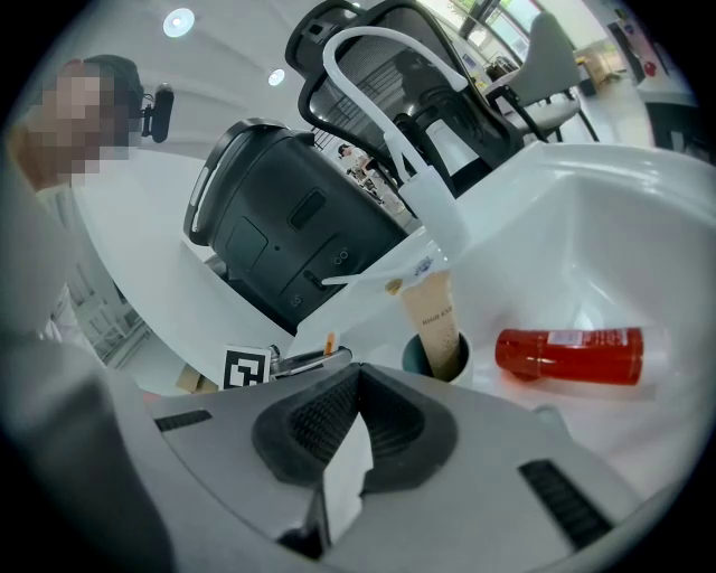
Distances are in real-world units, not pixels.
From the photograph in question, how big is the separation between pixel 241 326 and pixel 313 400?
535 mm

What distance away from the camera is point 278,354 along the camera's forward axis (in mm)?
244

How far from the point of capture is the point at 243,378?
0.17m

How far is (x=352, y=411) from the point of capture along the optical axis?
91 mm

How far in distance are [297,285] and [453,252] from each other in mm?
462

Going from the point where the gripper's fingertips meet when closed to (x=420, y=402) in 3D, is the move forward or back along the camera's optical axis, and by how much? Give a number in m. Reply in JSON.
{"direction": "back", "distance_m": 0.048}

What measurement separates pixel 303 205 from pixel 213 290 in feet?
1.29

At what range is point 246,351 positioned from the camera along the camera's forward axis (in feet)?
0.60

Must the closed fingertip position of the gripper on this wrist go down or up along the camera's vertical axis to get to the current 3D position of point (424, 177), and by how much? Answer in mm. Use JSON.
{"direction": "up", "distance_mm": 179}

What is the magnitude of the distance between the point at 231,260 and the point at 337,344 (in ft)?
1.64

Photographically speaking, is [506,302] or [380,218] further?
[380,218]

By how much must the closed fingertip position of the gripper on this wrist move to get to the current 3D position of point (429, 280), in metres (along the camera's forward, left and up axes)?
(0.026, -0.064, 0.056)

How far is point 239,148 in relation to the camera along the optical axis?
0.34 m

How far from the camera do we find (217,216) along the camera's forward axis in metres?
0.43

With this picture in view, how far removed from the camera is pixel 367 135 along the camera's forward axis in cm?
44.4

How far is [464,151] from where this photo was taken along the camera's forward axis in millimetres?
359

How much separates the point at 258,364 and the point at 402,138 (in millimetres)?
324

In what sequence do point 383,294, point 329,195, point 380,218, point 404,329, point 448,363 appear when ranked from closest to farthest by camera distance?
1. point 448,363
2. point 404,329
3. point 383,294
4. point 329,195
5. point 380,218

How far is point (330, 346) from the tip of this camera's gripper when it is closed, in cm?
17.4

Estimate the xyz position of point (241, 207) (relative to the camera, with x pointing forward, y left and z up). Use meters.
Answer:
(0.417, 0.351, 0.226)

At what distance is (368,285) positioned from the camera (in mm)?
326

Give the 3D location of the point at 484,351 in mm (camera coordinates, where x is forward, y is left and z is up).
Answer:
(208, -187, -102)

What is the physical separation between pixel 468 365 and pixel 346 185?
48.5cm

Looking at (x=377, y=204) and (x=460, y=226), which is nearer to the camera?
(x=460, y=226)

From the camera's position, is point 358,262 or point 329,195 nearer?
point 329,195

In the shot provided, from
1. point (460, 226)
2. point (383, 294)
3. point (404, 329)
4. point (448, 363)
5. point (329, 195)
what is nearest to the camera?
point (448, 363)

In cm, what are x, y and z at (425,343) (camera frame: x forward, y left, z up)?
(16.0, -6.8, -6.0)
